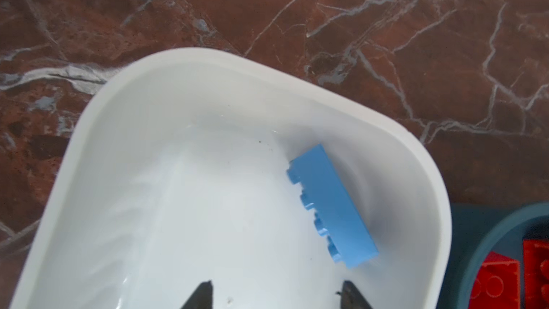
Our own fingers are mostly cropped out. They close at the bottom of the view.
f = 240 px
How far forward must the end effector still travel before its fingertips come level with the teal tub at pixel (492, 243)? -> 0.8 in
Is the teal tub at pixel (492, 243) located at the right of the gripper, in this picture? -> yes
